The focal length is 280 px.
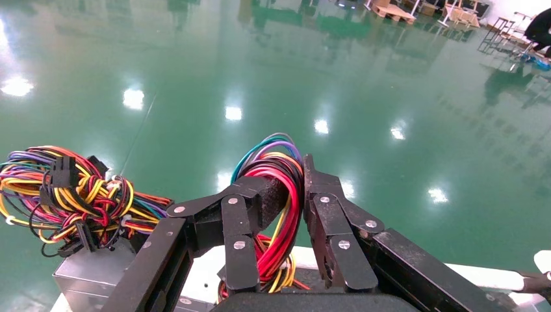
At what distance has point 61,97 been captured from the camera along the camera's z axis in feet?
5.383

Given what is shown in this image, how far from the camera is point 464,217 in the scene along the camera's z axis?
1.671 m

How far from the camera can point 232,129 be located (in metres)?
1.775

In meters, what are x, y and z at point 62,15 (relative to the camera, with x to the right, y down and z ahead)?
(-1.791, -1.198, 2.335)

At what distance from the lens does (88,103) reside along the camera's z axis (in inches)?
65.18

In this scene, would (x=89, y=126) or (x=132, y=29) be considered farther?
(x=132, y=29)

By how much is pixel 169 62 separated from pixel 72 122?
0.890m

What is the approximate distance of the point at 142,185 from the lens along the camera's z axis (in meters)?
1.347

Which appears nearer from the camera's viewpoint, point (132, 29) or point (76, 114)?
point (76, 114)

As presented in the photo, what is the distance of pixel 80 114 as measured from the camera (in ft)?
5.186

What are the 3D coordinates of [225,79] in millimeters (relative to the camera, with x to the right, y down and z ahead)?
(-393, -608, 2163)

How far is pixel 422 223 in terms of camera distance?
1572mm

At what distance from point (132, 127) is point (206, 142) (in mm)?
422

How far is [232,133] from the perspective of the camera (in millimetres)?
1743

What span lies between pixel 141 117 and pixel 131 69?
559 mm

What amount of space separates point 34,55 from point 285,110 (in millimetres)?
1717
